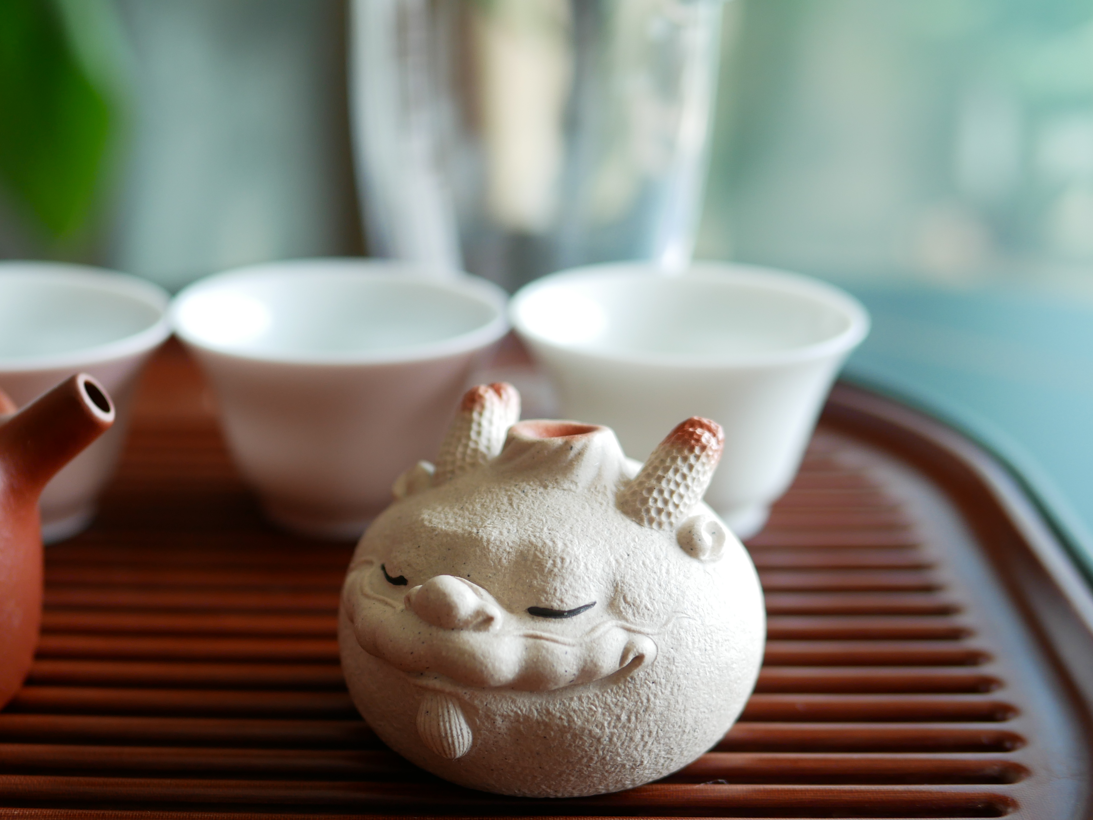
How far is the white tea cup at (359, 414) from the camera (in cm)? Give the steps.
Endpoints: (174, 330), (507, 330)
True size ≈ 6.4 cm
Size in pixels = 507 - 174 = 333 px
Focal length ≈ 2100 px
Distance = focal length * true size / size in pixels = 2100 * 6.4 / 333 = 40.4 cm
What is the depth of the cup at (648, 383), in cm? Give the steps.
Endpoints: (524, 286), (797, 471)
True size ≈ 6.2 cm
Size in pixels = sqrt((797 - 524)^2 + (471 - 286)^2) = 330 px
Distance = focal length * true size / size in pixels = 2100 * 6.2 / 330 = 39.5 cm
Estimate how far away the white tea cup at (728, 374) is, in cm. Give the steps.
Endpoints: (521, 289), (795, 473)
True size ≈ 6.2 cm
Size in pixels = sqrt((795 - 521)^2 + (473 - 289)^2) = 330 px
Distance = focal length * true size / size in pixels = 2100 * 6.2 / 330 = 39.5 cm
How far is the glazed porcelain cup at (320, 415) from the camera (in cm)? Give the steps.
Endpoints: (174, 327), (508, 327)
True size ≈ 6.4 cm
Size in pixels = 508 - 174 = 334 px
Distance = focal length * true size / size in pixels = 2100 * 6.4 / 334 = 40.2 cm
